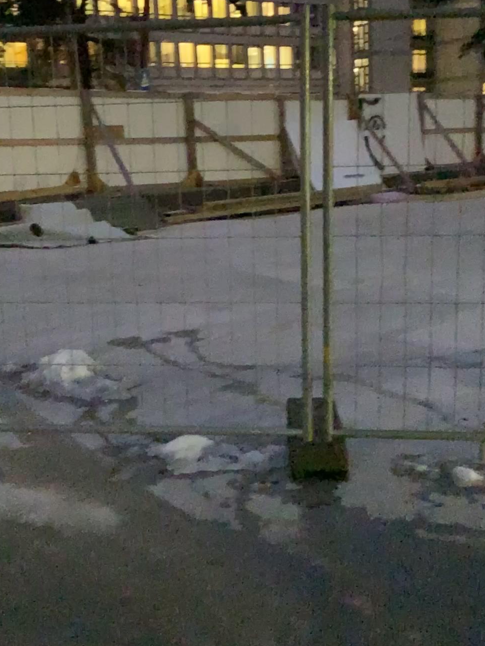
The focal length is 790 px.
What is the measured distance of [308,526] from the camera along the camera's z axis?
307cm

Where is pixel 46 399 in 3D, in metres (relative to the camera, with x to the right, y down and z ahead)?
(-1.09, 0.42, 4.40)

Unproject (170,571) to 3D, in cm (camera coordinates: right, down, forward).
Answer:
(-25, 85, 279)

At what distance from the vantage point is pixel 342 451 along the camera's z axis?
3629mm

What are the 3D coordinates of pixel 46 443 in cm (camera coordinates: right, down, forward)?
(-95, 58, 385)

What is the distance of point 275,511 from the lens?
3190mm

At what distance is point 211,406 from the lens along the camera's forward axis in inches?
167

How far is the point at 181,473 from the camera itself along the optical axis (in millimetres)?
3524

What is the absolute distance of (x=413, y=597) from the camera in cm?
261

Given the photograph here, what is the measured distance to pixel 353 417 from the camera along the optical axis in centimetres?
416

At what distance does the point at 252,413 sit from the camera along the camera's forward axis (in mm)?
4142

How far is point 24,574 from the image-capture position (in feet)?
9.08
